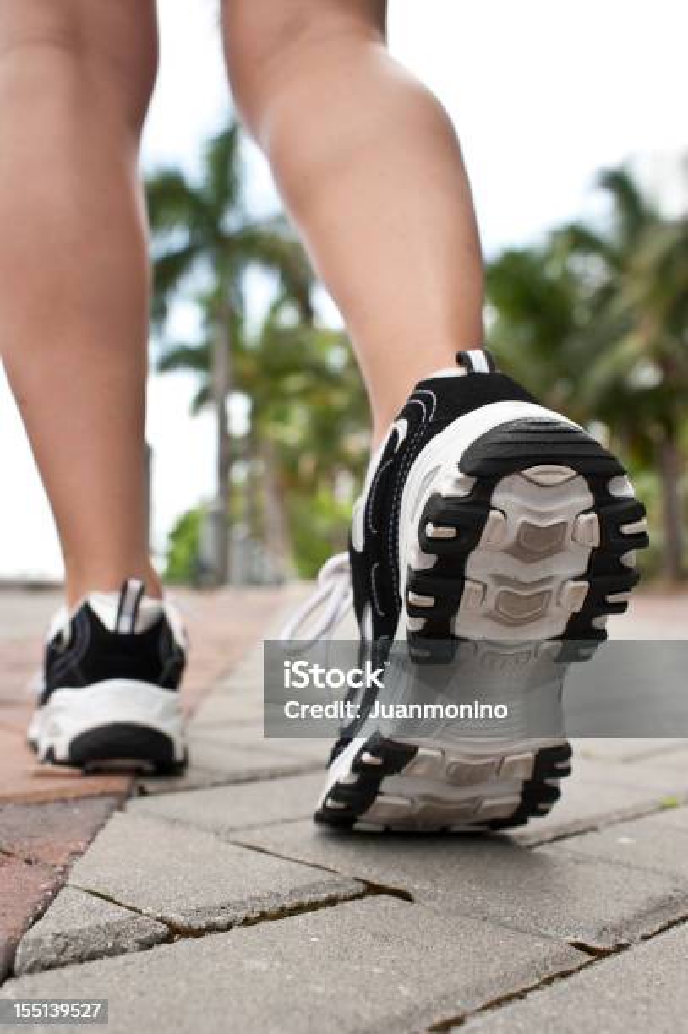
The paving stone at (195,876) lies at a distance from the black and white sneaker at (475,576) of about 21 centimetres.
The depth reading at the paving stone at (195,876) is 89 centimetres.
